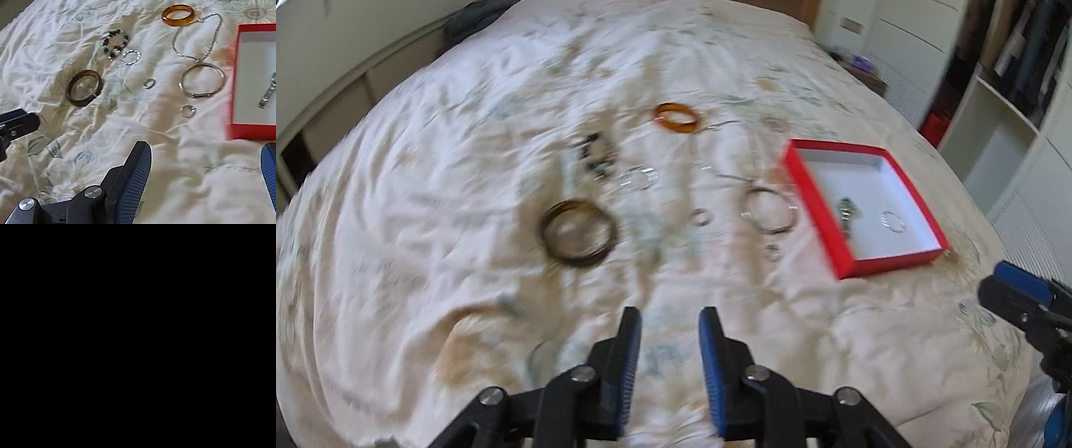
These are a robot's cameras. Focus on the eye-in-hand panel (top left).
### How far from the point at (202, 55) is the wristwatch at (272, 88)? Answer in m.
0.14 m

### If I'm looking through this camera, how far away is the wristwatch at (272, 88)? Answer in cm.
30 cm

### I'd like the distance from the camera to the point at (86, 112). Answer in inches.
16 in

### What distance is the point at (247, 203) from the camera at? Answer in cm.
22 cm

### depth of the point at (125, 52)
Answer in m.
0.47 m

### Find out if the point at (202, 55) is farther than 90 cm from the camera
no

